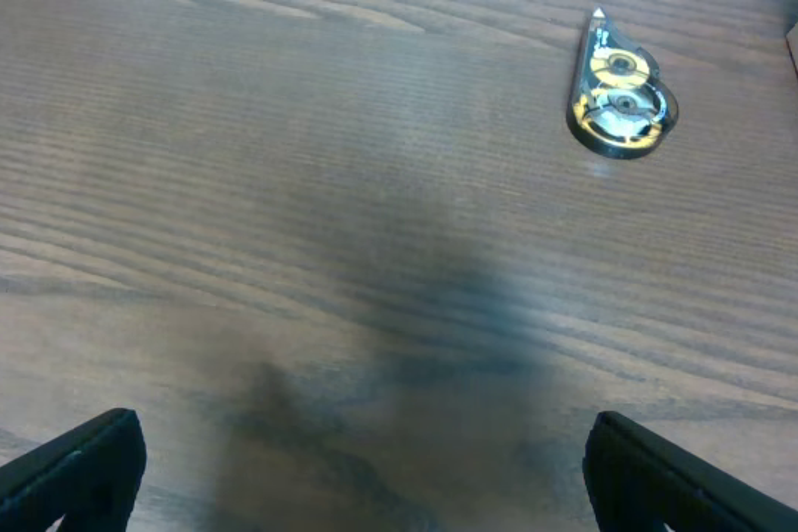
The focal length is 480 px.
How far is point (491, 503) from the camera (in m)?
0.16
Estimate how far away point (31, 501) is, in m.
0.07
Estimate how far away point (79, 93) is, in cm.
24.6
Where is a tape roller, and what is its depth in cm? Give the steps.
Location: (621, 105)
Edge pixels: (578, 63), (661, 141)
Apparent size = √((661 − 578)² + (141 − 63)²) = 114 px
Actual size ≈ 5.6 cm
Distance from the camera = focal length × actual size ÷ apparent size = 480 × 5.6 ÷ 114 = 23.6 cm
